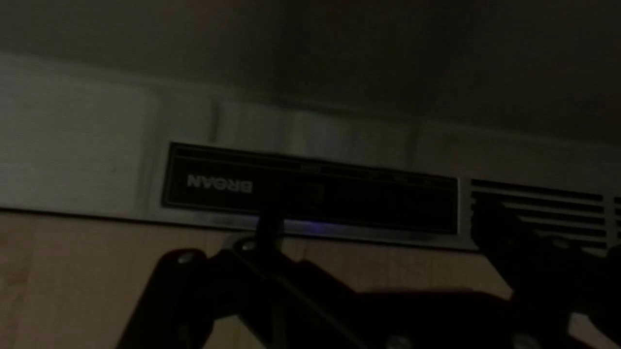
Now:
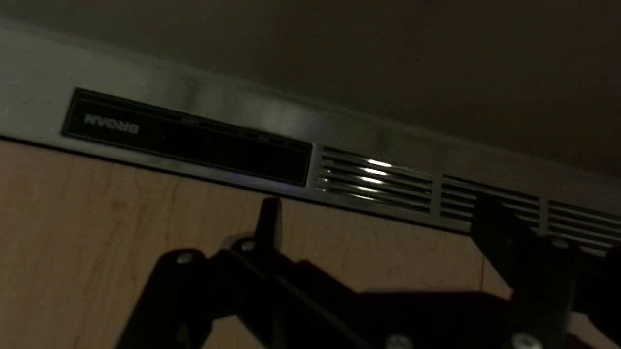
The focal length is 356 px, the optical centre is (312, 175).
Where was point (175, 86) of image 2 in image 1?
[288, 126]
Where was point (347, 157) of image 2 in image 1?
[501, 190]
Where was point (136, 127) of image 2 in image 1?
[248, 184]
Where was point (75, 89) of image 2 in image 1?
[171, 145]
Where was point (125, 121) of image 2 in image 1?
[235, 178]
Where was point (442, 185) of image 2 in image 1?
[615, 211]
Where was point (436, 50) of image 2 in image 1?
out of view
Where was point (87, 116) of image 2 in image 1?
[190, 178]
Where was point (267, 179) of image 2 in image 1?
[411, 230]
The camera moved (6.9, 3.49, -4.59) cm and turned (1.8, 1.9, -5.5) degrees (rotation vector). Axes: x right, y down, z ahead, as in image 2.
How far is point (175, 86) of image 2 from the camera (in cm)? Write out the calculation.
Same point in image 1: (288, 126)
Lens distortion: small
With the camera's turn undone = (288, 126) rotated by (-1.8, -1.9, 5.5) degrees = (281, 135)
Disparity in x = 281 - 175 = 106 px
Pixels from centre = 281 - 312 = -31 px
Depth = (focal length · move right - pixels from centre · move ahead) / disparity = (356 · 6.9 - (-31) · (-4.59)) / 106 = (2456.4 - 142.29) / 106 = 2314.11 / 106 = 21.8 cm
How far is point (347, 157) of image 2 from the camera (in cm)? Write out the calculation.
Same point in image 1: (501, 190)
Lens distortion: small
With the camera's turn undone = (501, 190) rotated by (-1.8, -1.9, 5.5) degrees = (484, 218)
Disparity in x = 484 - 347 = 137 px
Pixels from centre = 484 - 312 = 172 px
Depth = (focal length · move right - pixels from centre · move ahead) / disparity = (356 · 6.9 - 172 · (-4.59)) / 137 = (2456.4 - (-789.48)) / 137 = 3245.88 / 137 = 23.7 cm
